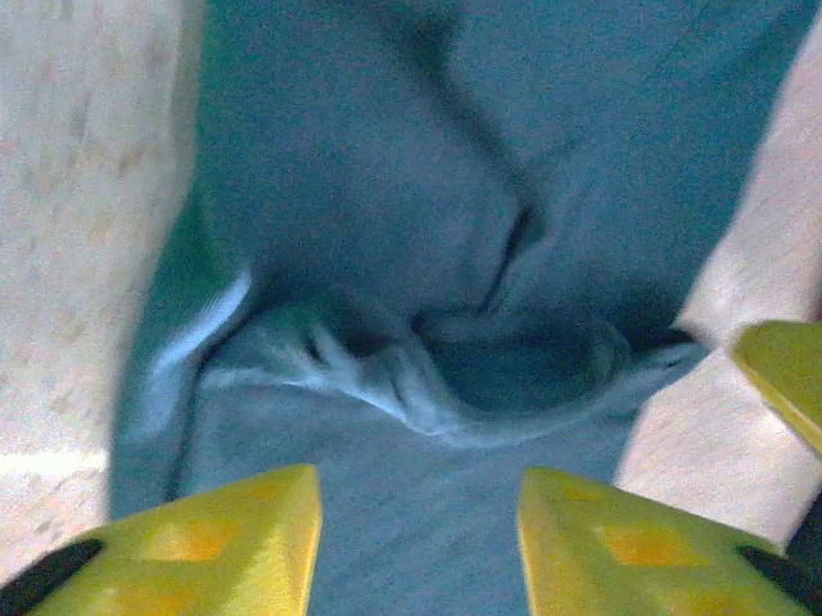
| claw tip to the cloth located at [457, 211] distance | 3.8 in. |
